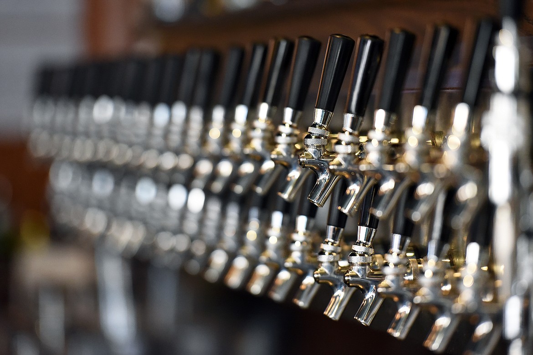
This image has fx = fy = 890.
Prompt: Report the point-to-point distance between the black tap handle near (479, 62) and the tap lever near (394, 75). Use cm.
Response: 9.4 centimeters

Prompt: How long is the tap lever near (394, 75) from one end to the other? Use cm.
Response: 11.3 centimeters

Prompt: what is distance of the tap lever near (394, 75) to the camera
Use cm.
Response: 99.2 centimeters

